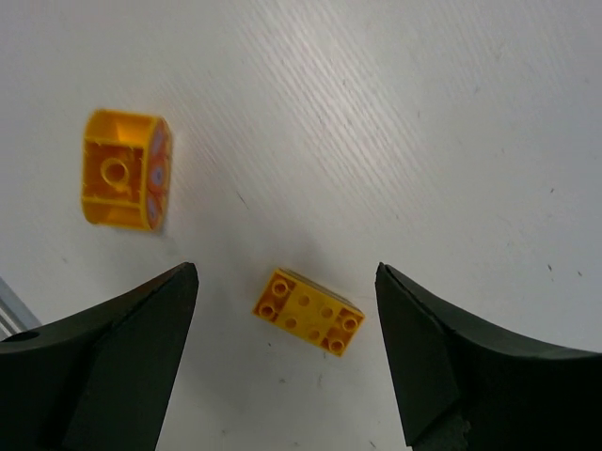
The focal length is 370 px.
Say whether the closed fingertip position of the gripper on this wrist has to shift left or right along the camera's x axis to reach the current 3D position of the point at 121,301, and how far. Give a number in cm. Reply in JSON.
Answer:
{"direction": "left", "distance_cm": 4.3}

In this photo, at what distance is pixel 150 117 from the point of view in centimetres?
19.4

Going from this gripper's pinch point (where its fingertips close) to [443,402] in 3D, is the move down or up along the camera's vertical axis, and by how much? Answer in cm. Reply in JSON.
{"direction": "down", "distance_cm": 2.1}

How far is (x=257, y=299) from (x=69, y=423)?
17.4cm

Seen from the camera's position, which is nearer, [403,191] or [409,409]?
[409,409]

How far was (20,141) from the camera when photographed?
219 mm

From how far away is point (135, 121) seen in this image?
0.632ft

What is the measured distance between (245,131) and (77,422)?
18.1cm

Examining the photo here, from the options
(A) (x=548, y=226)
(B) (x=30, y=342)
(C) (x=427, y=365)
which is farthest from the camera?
(A) (x=548, y=226)

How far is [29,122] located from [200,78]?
0.106 m

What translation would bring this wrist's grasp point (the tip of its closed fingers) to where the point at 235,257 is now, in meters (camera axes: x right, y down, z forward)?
(-0.036, 0.001, 0.086)

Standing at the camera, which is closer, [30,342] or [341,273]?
[30,342]

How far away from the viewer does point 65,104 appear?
0.709ft

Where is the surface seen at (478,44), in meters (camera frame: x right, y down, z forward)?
(0.106, -0.112, 0.218)

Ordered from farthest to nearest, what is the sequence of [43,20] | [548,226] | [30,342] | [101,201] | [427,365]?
[548,226] → [43,20] → [101,201] → [427,365] → [30,342]

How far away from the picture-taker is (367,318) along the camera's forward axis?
0.246 meters

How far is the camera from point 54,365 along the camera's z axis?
0.208 ft

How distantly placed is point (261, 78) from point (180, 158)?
6.9cm

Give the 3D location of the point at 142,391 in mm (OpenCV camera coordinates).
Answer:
(-43, 43, 99)

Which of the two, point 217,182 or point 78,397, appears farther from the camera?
point 217,182

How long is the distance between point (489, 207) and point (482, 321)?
170mm

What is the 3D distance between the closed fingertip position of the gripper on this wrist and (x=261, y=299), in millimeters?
80

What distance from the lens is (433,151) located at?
0.750 ft

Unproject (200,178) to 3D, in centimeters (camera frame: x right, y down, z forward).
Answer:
(-6.2, -3.3, 22.6)

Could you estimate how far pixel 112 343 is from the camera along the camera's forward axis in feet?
0.270

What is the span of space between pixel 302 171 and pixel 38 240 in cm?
17.2

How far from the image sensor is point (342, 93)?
22.1 cm
